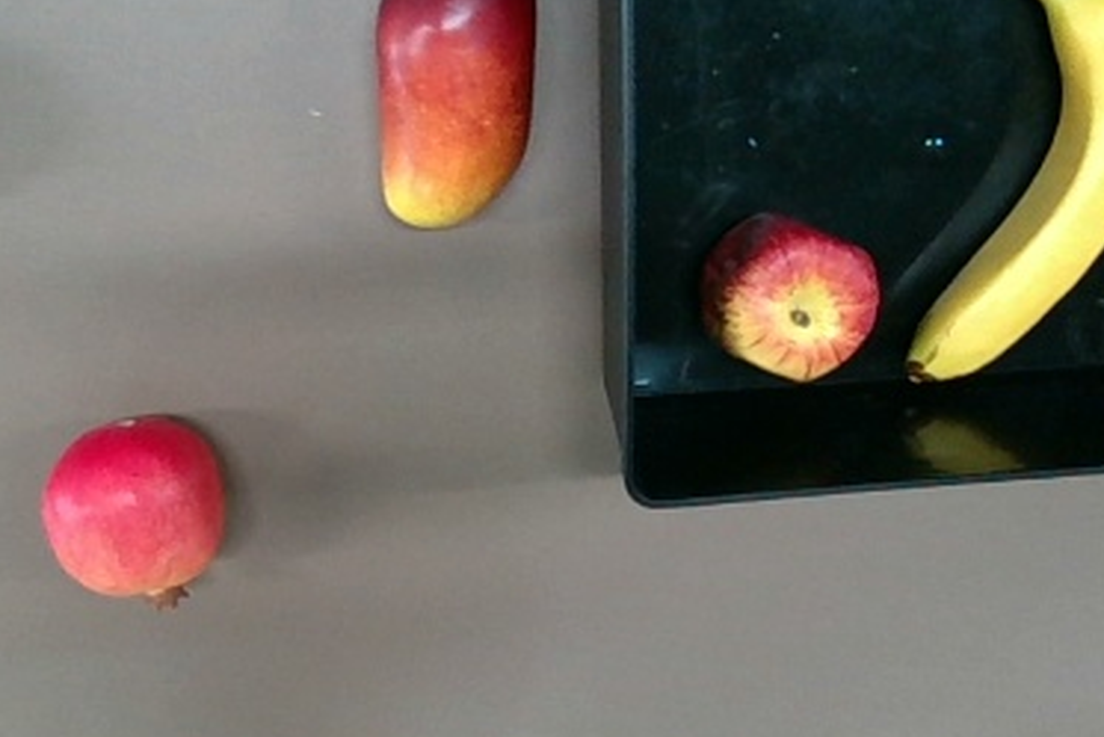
Operator: Does the small red apple at <794, 294> fit in 30 mm of space side to side?
Robot: Nope.
Operator: Not the length, the width: how wide is the red streaked fruit at <137, 486>, in millimetres? No need to be exact.
Robot: Maybe 75 mm.
